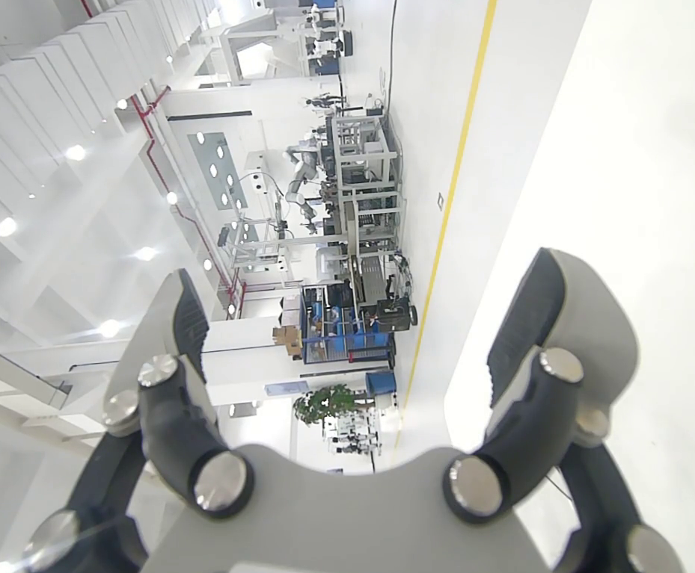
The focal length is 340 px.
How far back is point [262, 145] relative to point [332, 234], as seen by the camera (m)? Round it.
1.2 meters
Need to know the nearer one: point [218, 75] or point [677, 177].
point [677, 177]
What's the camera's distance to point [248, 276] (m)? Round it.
6.8 meters
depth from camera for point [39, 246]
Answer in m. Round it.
3.5 meters
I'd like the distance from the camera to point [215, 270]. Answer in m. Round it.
7.0 meters
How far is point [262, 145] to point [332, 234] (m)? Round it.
2.7 meters
